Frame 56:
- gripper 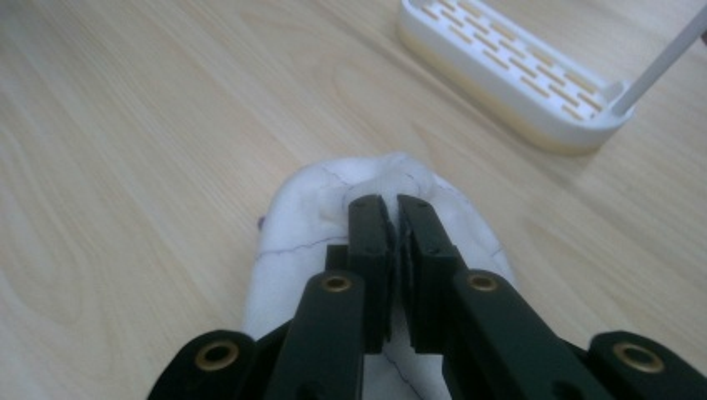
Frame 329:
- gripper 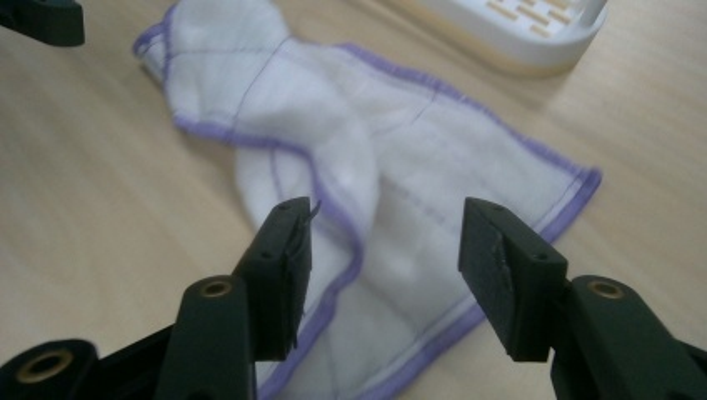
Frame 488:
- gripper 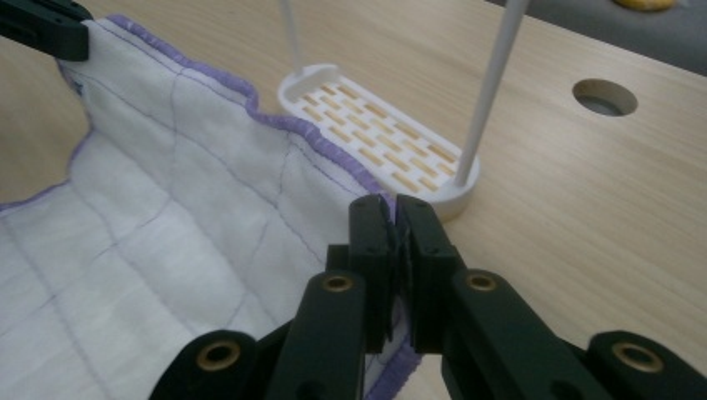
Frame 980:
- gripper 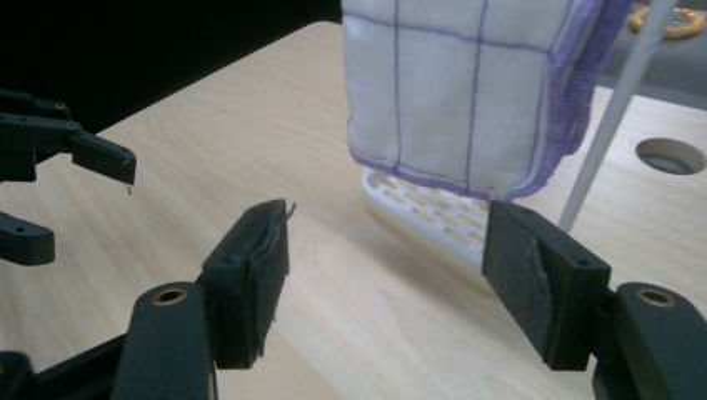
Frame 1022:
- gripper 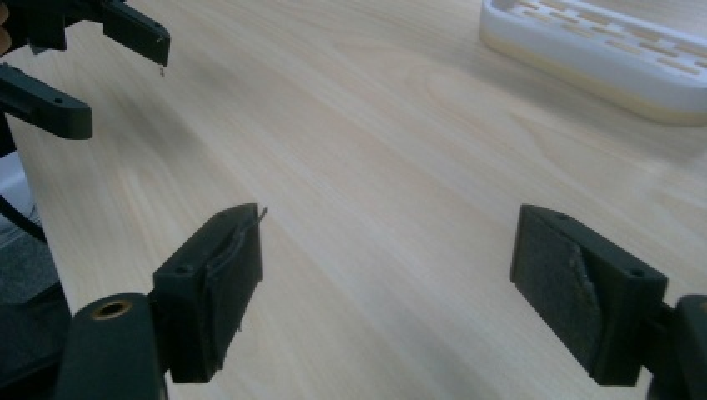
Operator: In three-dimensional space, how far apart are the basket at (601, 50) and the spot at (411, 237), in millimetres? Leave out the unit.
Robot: 160
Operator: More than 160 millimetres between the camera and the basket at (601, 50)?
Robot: Yes
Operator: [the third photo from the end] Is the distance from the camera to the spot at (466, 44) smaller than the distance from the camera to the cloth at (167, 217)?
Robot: No
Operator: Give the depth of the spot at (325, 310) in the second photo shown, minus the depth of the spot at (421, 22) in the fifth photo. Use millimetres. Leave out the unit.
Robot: -130
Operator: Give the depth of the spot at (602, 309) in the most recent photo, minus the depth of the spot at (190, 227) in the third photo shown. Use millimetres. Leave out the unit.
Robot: -156
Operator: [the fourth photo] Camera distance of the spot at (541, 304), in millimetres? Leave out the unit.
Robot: 75
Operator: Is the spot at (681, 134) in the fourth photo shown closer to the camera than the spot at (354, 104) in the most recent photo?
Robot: No
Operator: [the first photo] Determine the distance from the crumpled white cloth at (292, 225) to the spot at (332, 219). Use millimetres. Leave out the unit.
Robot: 15
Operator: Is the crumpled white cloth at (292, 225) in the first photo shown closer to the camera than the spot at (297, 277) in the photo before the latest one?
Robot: Yes
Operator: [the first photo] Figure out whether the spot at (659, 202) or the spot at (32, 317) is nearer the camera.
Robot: spot at (32, 317)
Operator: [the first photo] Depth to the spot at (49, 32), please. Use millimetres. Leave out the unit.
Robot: 249
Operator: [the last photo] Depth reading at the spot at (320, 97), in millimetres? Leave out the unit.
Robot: 256
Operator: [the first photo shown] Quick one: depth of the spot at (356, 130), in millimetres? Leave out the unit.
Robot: 221
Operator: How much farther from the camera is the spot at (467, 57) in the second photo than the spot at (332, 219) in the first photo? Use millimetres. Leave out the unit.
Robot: 84
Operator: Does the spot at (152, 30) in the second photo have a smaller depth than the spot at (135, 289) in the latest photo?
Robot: No
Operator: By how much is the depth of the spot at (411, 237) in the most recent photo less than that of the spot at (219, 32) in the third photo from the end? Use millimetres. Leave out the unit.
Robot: 193
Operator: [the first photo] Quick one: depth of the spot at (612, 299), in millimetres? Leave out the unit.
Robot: 177
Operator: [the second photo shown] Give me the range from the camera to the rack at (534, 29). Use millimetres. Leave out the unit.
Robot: 207
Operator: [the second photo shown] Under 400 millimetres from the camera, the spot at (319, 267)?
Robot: Yes
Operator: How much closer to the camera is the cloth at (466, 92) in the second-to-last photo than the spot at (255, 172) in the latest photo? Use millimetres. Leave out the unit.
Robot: 49
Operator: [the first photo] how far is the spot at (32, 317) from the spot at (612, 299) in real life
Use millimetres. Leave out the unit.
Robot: 273
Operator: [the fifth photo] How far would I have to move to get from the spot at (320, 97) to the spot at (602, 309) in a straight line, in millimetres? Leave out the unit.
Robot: 221
